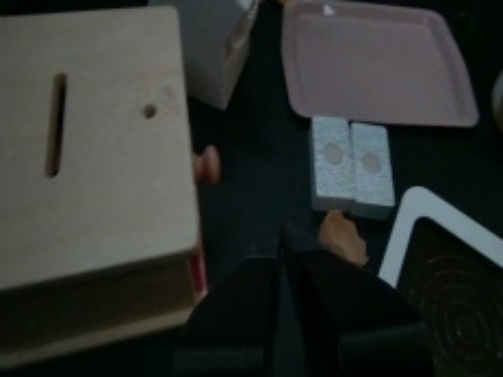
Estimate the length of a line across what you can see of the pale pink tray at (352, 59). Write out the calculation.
Physical span ≈ 22.0 cm
Opposite edges: (282, 55), (464, 71)
Span in the image = √((464 - 282)² + (71 - 55)²) = 183 px
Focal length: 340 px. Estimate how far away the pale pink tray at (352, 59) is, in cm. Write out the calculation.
Depth = focal length × physical span / span in the image = 340 × 22.0 / 183 = 40.9 cm
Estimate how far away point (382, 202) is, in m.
0.303
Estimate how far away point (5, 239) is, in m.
0.168
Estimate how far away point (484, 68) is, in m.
0.429
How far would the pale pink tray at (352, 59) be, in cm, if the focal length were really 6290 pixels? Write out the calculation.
Depth = focal length × physical span / span in the image = 6290 × 22.0 / 183 = 756.2 cm
